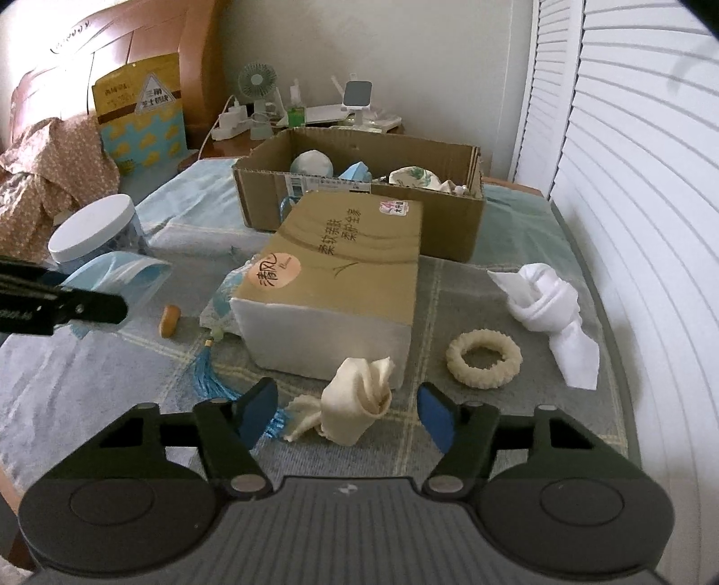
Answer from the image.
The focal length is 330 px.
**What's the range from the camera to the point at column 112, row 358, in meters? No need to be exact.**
0.21 meters

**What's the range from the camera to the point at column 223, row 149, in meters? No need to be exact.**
0.71 meters

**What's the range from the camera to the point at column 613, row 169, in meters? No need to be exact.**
0.24 meters

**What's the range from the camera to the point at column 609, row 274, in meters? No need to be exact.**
0.25 meters

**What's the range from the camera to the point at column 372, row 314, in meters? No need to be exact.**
0.16 meters

